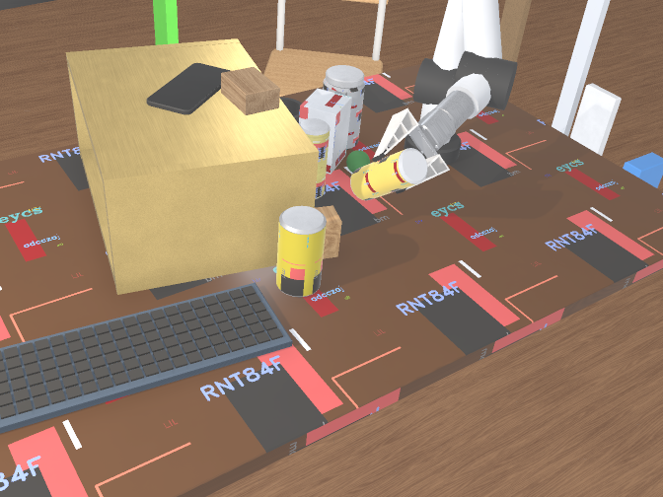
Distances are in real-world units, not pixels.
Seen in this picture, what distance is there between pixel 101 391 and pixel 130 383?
0.119ft

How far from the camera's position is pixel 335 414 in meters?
0.942

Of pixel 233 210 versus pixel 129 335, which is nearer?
pixel 129 335

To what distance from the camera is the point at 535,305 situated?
113.9cm

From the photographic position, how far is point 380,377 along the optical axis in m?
0.998

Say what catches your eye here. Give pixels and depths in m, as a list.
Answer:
- keyboard (100, 363): 0.954 m
- phone (187, 89): 1.166 m
- can (389, 175): 1.101 m
- ball (357, 160): 1.362 m

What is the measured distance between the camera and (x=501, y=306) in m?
1.131

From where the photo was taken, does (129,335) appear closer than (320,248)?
Yes

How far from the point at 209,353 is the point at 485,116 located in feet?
2.945

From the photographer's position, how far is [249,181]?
1.050 meters

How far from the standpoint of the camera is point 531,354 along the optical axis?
2409mm

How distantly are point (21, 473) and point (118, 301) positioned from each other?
295 mm

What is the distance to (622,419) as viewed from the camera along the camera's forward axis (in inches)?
87.59

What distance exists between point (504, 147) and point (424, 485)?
95.3cm

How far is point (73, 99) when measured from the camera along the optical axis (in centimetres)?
128.8

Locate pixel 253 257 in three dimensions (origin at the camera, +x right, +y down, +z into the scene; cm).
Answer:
(-11.7, 1.4, 113.6)

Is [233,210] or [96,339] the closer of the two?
[96,339]

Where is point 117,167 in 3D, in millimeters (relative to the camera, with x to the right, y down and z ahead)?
(-280, -107, 992)
